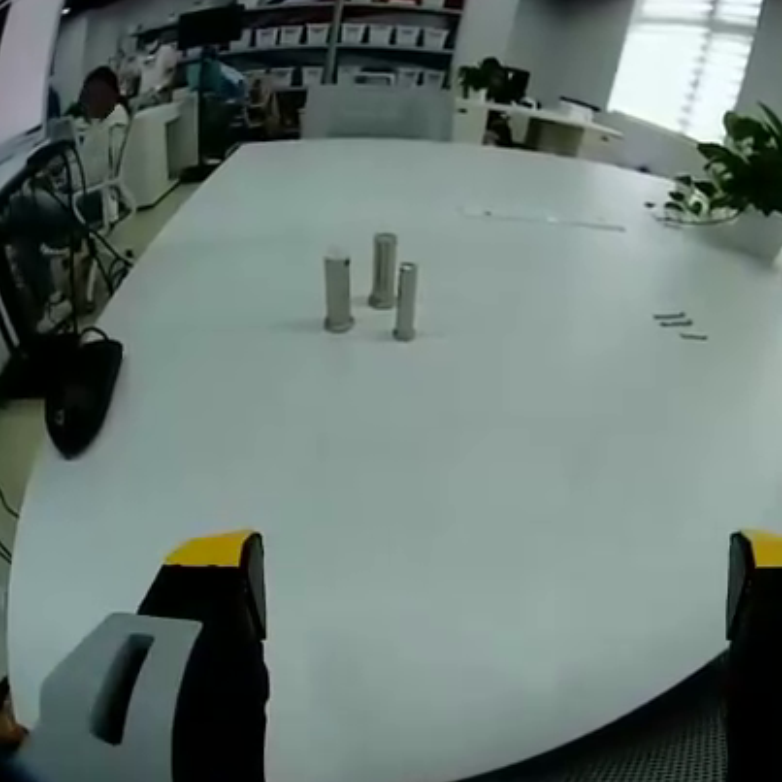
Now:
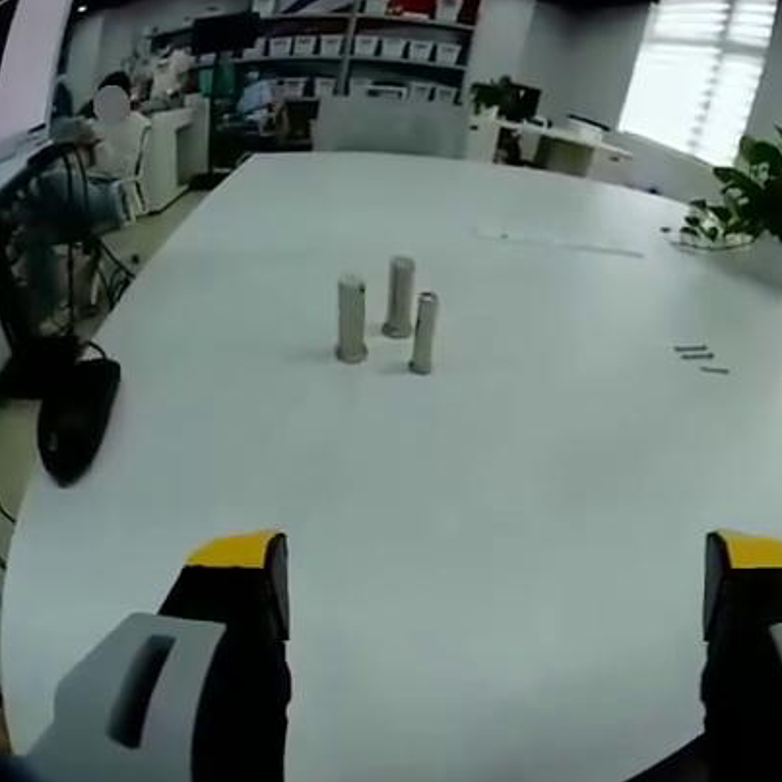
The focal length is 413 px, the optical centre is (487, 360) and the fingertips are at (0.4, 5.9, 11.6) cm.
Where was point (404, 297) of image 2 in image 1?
[388, 271]
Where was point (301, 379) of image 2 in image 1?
[291, 352]
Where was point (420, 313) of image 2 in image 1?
[401, 282]
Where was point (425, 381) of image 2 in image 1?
[410, 348]
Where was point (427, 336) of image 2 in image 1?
[409, 304]
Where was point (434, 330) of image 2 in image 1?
[415, 297]
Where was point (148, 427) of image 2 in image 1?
[149, 403]
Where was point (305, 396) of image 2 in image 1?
[295, 370]
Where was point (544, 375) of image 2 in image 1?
[525, 342]
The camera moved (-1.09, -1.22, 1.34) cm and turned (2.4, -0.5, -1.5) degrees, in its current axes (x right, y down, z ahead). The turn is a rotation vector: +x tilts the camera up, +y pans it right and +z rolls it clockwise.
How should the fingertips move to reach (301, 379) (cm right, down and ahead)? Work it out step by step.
Match in image 1: (291, 352)
Lens distortion: too large to triangulate
Depth by eye ≈ 27.9 cm
Right of the camera ≈ -13.5 cm
Down from the camera ≈ 1.4 cm
Offset = (right, down, depth) − fingertips = (-13.5, 1.4, 27.9) − (0.4, 5.9, 11.6) = (-13.9, -4.5, 16.3) cm
Between the fingers? no
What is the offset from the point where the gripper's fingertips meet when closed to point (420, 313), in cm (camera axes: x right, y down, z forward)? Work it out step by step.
Match in image 1: (401, 282)
Lens distortion: too large to triangulate
Depth by eye ≈ 28.1 cm
Right of the camera = (x − centre x) × depth ÷ focal length = (420 − 487) × 28.1 ÷ 413 = -4.6 cm
Down from the camera = (y − centre y) × depth ÷ focal length = (313 − 360) × 28.1 ÷ 413 = -3.2 cm
Offset = (right, down, depth) − fingertips = (-4.6, -3.2, 28.1) − (0.4, 5.9, 11.6) = (-5.0, -9.1, 16.5) cm
Between the fingers? no
